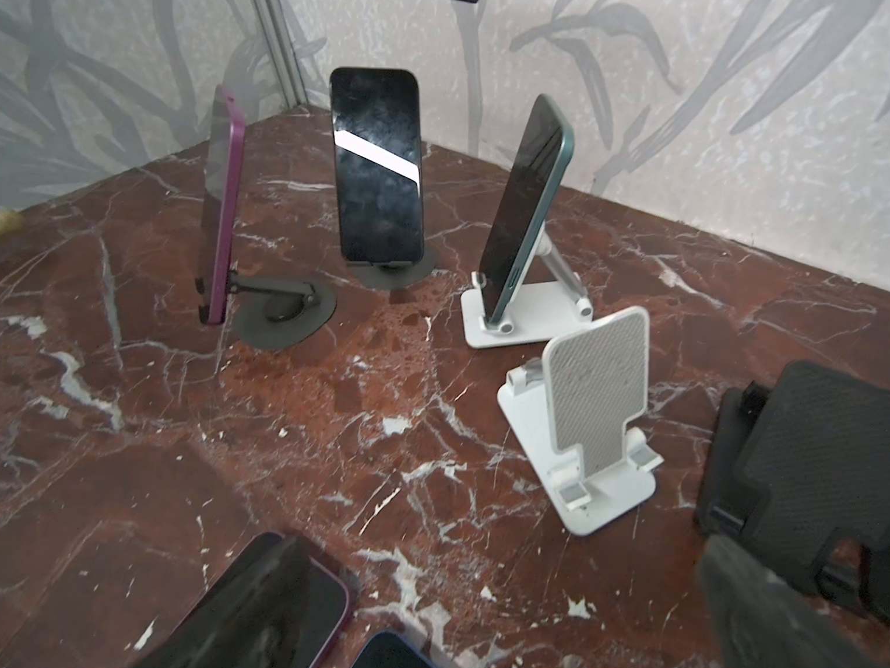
How far are the tips of the gripper jaws from the white phone stand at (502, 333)? Tell me briefly.
Answer:
About 9.1 inches.
